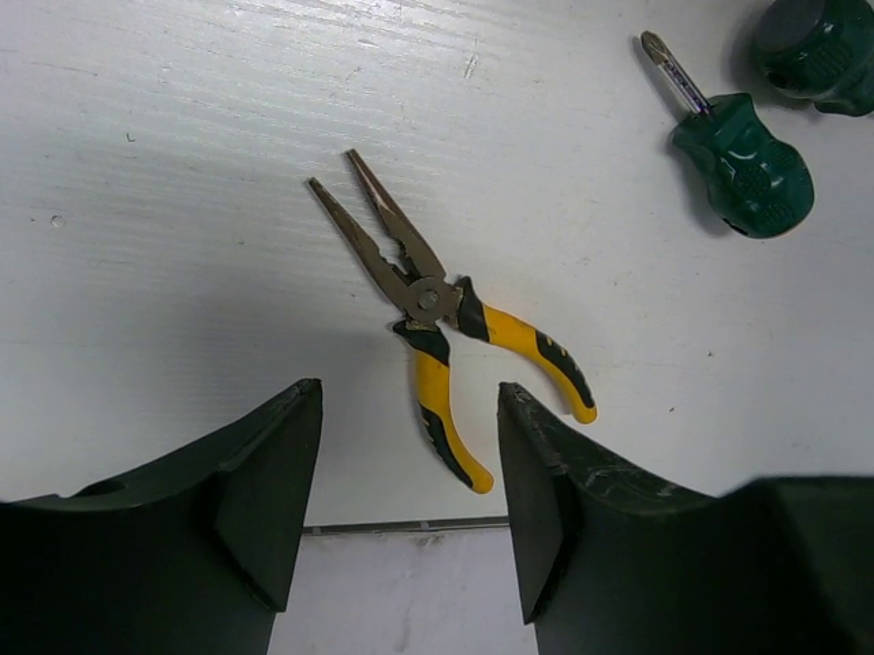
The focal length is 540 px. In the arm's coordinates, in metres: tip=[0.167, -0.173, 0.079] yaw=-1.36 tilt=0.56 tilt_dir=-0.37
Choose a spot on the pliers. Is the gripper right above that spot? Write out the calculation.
Pliers: pixel (419, 292)
Spot straight below the gripper: (358, 307)
Error right in the picture ≈ 0.021 m
Error up in the picture ≈ 0.008 m
Picture right, in the arm's axes = (cos(yaw), sin(yaw)) = (cos(-1.36), sin(-1.36)) = (0.209, -0.978)
Picture up, in the arm's axes = (-sin(yaw), cos(yaw)) = (0.978, 0.209)
Move = error right × picture right + error up × picture up = 0.021 × (0.209, -0.978) + 0.008 × (0.978, 0.209) = (0.012, -0.019) m
New position = tip + move = (0.167, -0.173) + (0.012, -0.019) = (0.179, -0.192) m
Distance to move = √(0.012² + (-0.019)²) = 0.022 m
Lined up (within 0.02 m)? 0.022 ≥ 0.02, so no
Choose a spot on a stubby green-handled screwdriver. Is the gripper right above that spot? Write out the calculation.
Stubby green-handled screwdriver: pixel (757, 176)
Spot straight below the gripper: (358, 307)
Error right in the picture ≈ 0.149 m
Error up in the picture ≈ 0.047 m
Picture right, in the arm's axes = (cos(yaw), sin(yaw)) = (cos(-1.36), sin(-1.36)) = (0.209, -0.978)
Picture up, in the arm's axes = (-sin(yaw), cos(yaw)) = (0.978, 0.209)
Move = error right × picture right + error up × picture up = 0.149 × (0.209, -0.978) + 0.047 × (0.978, 0.209) = (0.077, -0.136) m
New position = tip + move = (0.167, -0.173) + (0.077, -0.136) = (0.244, -0.309) m
Distance to move = √(0.077² + (-0.136)²) = 0.156 m
Lined up (within 0.02 m)? 0.156 ≥ 0.02, so no
